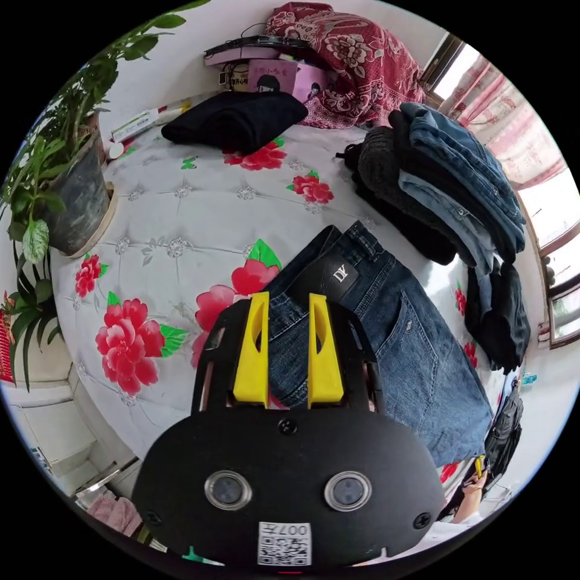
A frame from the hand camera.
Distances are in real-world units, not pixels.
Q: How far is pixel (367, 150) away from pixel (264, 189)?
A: approximately 8.0 inches
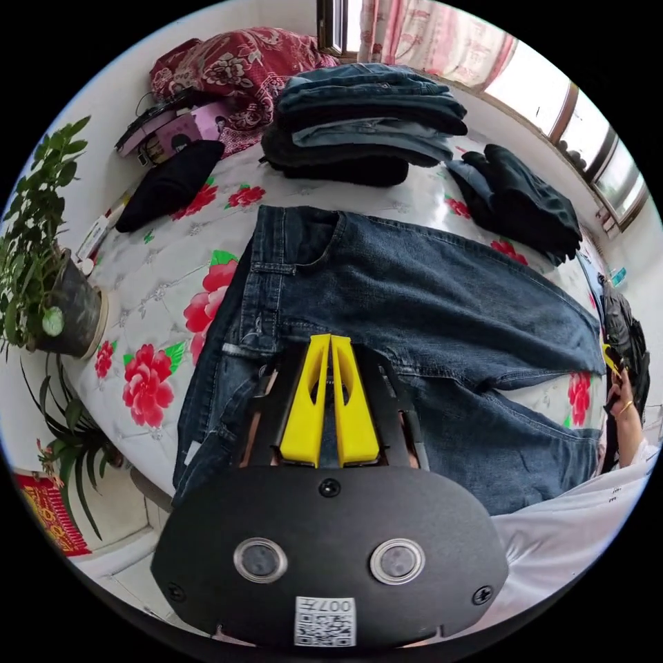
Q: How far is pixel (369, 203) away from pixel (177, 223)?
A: approximately 17.5 inches
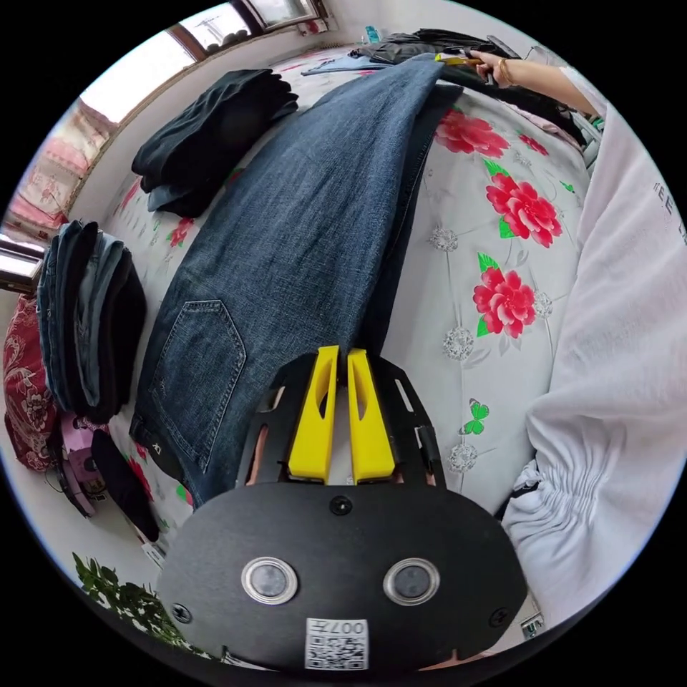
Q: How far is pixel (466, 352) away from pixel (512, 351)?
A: approximately 2.1 inches
